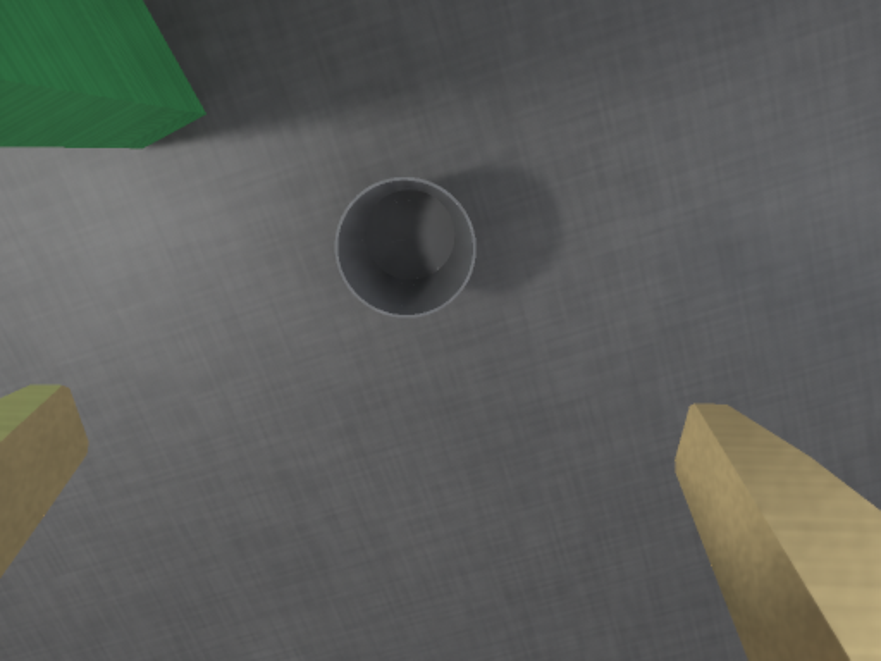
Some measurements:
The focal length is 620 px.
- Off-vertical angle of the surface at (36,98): 0°
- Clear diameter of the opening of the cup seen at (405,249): 2 inches
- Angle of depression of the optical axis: 74°
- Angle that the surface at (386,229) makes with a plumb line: 90°
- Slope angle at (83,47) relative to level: 90°
